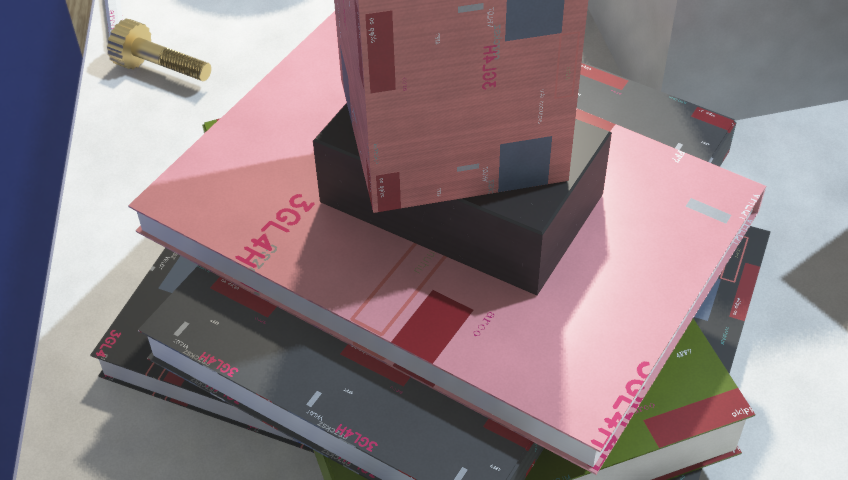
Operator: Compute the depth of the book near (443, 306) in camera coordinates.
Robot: ~42.7 cm
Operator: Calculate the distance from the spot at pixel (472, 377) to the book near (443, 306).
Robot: ~3.1 cm
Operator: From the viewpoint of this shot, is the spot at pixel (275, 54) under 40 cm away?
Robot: nope
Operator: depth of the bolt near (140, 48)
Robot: ~61.2 cm
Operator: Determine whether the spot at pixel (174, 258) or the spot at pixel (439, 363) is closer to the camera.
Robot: the spot at pixel (439, 363)
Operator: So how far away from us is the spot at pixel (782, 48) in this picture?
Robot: ~56.4 cm
